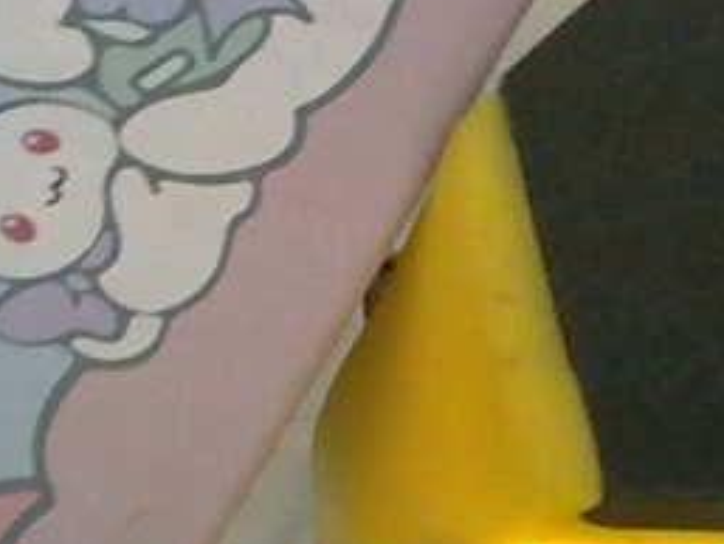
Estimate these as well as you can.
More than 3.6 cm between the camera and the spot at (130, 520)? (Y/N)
Y.

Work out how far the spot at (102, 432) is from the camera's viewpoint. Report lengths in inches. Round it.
The depth is 3 in.

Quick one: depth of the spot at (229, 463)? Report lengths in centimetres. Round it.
That's 7 cm.

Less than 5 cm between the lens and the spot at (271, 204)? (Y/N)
N.

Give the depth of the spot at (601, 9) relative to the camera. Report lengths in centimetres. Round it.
The spot at (601, 9) sits about 8 cm away.

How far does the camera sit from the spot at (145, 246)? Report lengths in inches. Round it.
Looks like 3 in.

